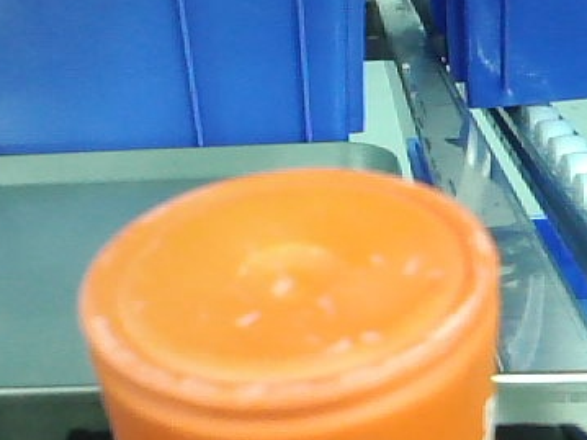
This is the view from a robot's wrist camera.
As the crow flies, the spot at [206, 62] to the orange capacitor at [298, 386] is 42.7cm.
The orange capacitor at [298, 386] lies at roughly 6.9cm from the camera.
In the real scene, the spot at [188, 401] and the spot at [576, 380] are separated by 20.8cm, point to point.
